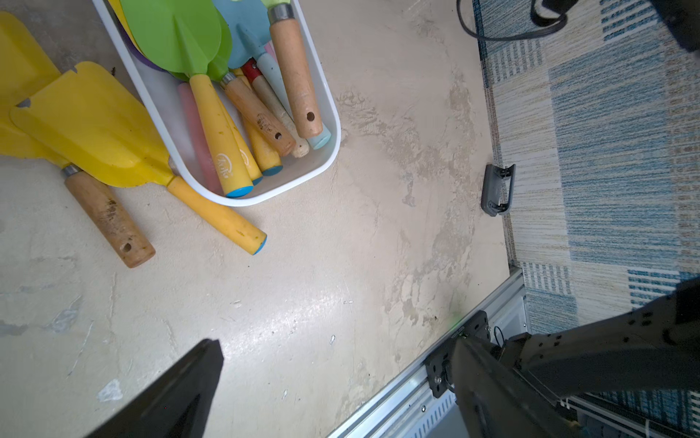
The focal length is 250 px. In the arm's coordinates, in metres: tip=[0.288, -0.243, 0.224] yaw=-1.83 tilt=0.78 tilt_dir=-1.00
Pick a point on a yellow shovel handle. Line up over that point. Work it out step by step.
Yellow shovel handle: pixel (222, 218)
Where the gripper would land: (232, 276)
Offset right in the image ≈ -0.016 m
Offset up in the image ≈ 0.057 m
Image right, in the arm's axes = (cos(yaw), sin(yaw)) = (cos(-1.83), sin(-1.83)) = (-0.256, -0.967)
Image up, in the arm's axes = (-sin(yaw), cos(yaw)) = (0.967, -0.256)
Move = offset right × image right + offset up × image up = -0.016 × (-0.256, -0.967) + 0.057 × (0.967, -0.256) = (0.059, 0.001) m
Target = tip + move = (0.288, -0.243) + (0.059, 0.001) = (0.347, -0.242) m
Length of the move = √(0.059² + 0.001²) = 0.059 m
Lined up to begin with (within 0.02 m)? 0.059 ≥ 0.02, so no
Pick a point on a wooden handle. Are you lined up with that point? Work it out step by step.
Wooden handle: pixel (93, 195)
Where the gripper would land: (232, 276)
Offset right in the image ≈ -0.109 m
Offset up in the image ≈ 0.071 m
Image right, in the arm's axes = (cos(yaw), sin(yaw)) = (cos(-1.83), sin(-1.83)) = (-0.256, -0.967)
Image up, in the arm's axes = (-sin(yaw), cos(yaw)) = (0.967, -0.256)
Move = offset right × image right + offset up × image up = -0.109 × (-0.256, -0.967) + 0.071 × (0.967, -0.256) = (0.097, 0.087) m
Target = tip + move = (0.288, -0.243) + (0.097, 0.087) = (0.385, -0.156) m
Length of the move = √(0.097² + 0.087²) = 0.130 m
Lined up (within 0.02 m)? 0.130 ≥ 0.02, so no
